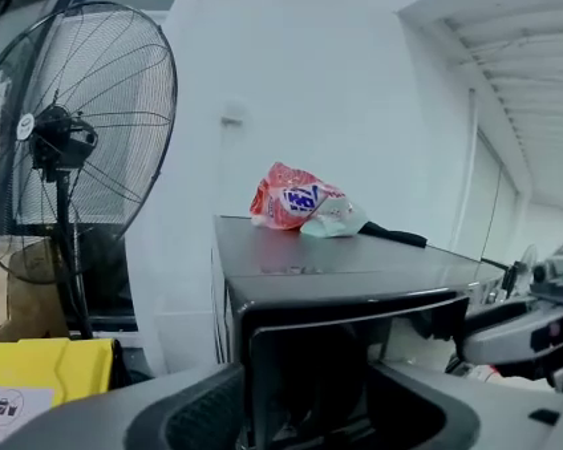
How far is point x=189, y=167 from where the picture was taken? Roughly 76.2 cm from the viewpoint.
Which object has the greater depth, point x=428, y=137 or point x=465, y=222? The more distant is point x=465, y=222.
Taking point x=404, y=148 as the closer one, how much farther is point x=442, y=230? About 29.1 cm.
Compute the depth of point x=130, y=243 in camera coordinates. That's 70.8 cm.
